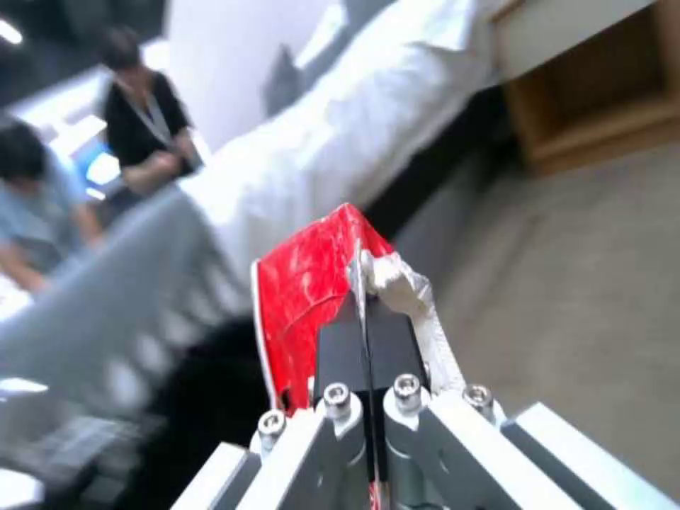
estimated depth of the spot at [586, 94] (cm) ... 121
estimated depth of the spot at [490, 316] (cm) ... 86
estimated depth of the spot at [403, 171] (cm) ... 88
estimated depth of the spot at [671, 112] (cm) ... 89
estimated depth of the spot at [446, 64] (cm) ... 95
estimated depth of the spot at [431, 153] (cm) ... 95
